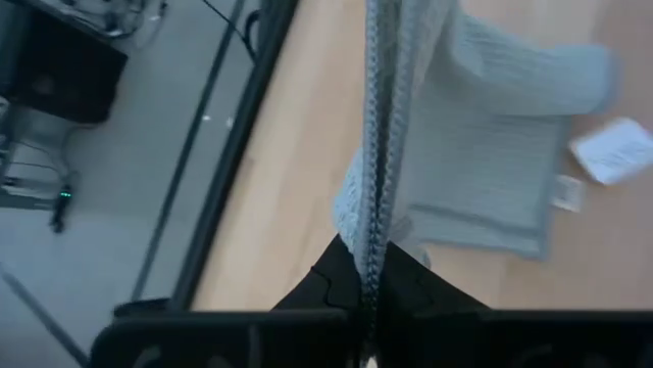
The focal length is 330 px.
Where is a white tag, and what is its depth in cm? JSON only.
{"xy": [613, 152], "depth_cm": 23.5}
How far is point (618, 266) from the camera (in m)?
0.225
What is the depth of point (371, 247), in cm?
8.0
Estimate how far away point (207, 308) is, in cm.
37.3
